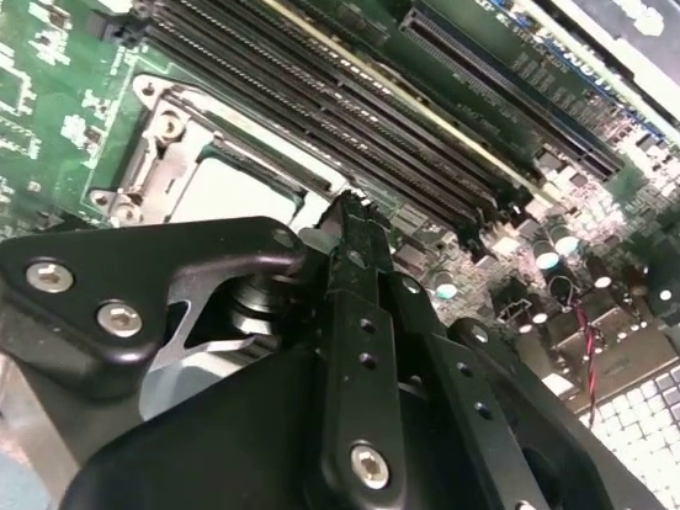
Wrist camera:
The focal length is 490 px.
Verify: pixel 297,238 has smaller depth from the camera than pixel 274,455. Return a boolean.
False
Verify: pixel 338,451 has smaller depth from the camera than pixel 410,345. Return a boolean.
True
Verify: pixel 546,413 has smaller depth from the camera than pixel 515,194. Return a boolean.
True
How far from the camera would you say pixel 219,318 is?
Approximately 0.106 m.
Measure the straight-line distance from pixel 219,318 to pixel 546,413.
Approximately 0.070 m.
